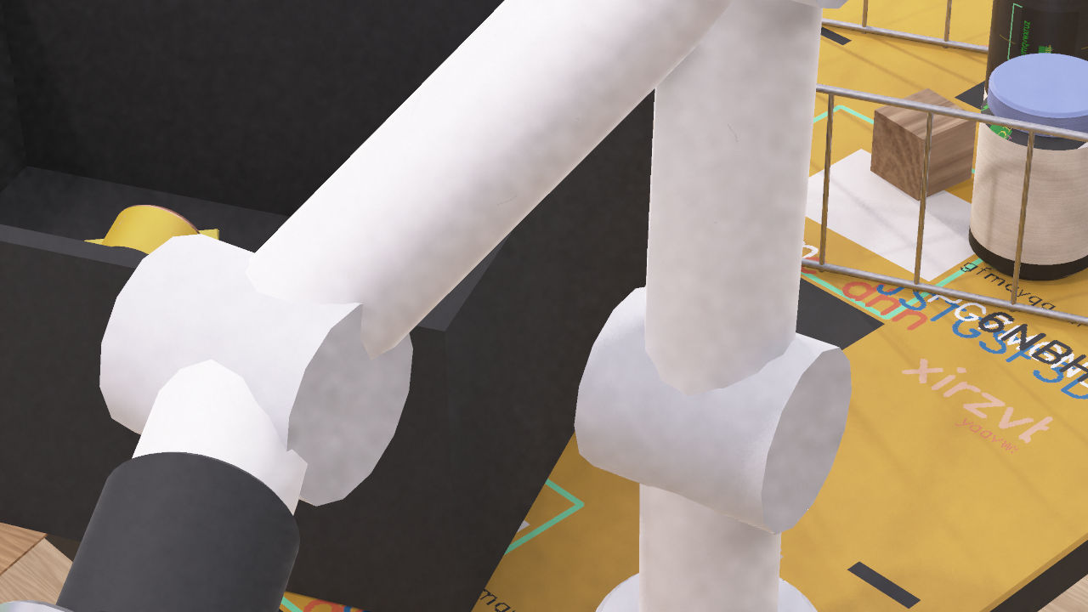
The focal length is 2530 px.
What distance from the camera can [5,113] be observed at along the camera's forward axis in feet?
4.76

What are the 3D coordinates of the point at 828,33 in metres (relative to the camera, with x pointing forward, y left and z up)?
(1.610, -0.181, 0.174)

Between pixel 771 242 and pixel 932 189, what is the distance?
0.51 metres

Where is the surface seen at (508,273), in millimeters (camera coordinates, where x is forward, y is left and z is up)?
(1125, 16, 15)

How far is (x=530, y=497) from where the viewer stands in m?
1.22

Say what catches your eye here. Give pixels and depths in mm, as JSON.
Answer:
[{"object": "jar", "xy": [1051, 174], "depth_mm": 1334}]

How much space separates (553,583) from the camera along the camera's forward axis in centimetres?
118.5

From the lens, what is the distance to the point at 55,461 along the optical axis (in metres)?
1.19

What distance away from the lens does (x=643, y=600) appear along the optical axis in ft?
3.55

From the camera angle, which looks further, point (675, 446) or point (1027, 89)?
point (1027, 89)

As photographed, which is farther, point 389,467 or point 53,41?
point 53,41

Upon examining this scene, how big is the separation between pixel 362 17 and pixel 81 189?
0.746ft

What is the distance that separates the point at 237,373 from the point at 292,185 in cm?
53.3

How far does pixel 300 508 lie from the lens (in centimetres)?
114.7

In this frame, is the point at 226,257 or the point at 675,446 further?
the point at 675,446

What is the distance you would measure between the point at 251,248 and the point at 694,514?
45.8 cm

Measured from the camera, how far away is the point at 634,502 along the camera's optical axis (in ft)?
4.04

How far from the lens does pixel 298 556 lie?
1165mm
